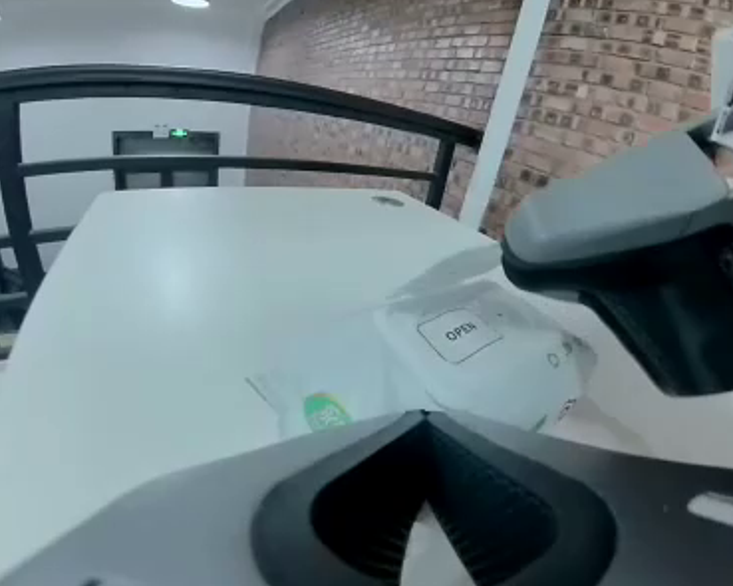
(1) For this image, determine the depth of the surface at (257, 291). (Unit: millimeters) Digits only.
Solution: 264
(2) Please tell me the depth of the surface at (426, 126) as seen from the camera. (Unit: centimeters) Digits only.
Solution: 98.7
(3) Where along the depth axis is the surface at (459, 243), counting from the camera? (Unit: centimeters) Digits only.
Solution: 45.0
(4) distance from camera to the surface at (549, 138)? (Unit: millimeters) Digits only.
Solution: 905
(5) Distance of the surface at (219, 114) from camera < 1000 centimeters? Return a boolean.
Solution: True
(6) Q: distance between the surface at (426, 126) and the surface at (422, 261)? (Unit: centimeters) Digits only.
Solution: 85.2
